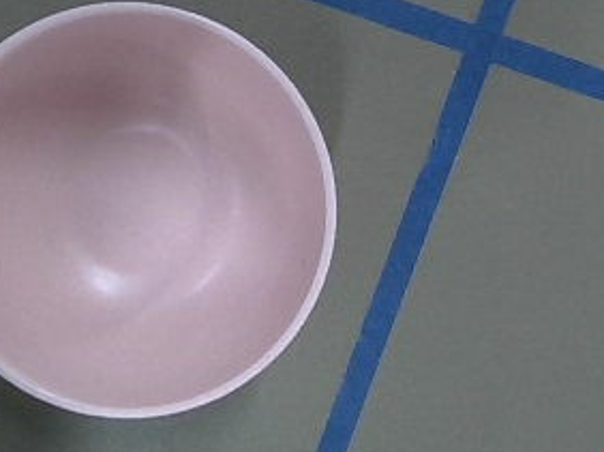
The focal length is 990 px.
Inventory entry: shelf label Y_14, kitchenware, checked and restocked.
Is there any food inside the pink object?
No, it is empty.
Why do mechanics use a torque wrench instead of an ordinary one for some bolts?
It lets them tighten a bolt to a specific torque, so it is neither too loose nor too tight.
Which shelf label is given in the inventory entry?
Y_14
Estimate how far from the lens the bowl at (127, 206) is. Measure in millimetres.
331
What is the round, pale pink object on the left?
It is a bowl.
quick q: point (193, 170) under 200 millimetres from the cam?
No
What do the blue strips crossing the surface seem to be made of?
They look like adhesive tape, similar to painter's tape.
Determine whether point (345, 191) is positioned at a distance of less than 440 millimetres from the camera.
Yes
